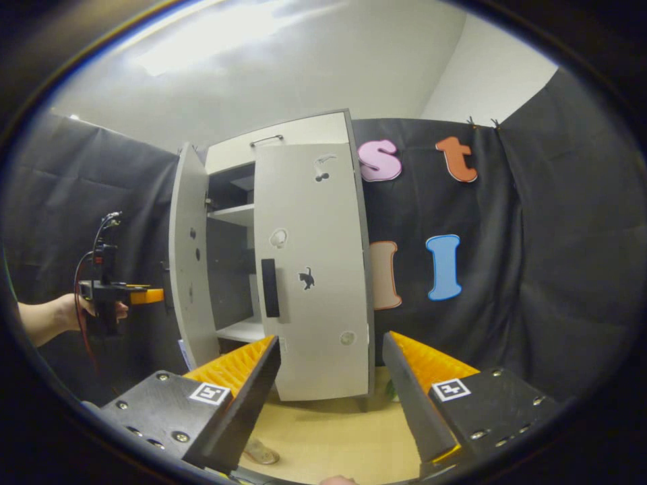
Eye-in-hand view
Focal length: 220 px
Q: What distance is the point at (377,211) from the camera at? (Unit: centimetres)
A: 85.1cm
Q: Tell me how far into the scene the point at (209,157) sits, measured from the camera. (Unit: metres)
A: 0.658m
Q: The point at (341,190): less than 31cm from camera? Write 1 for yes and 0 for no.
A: 0
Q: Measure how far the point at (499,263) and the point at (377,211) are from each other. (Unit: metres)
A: 0.624m
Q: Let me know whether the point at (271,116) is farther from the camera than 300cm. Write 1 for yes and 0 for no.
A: 0
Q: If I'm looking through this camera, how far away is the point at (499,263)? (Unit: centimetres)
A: 71.9cm
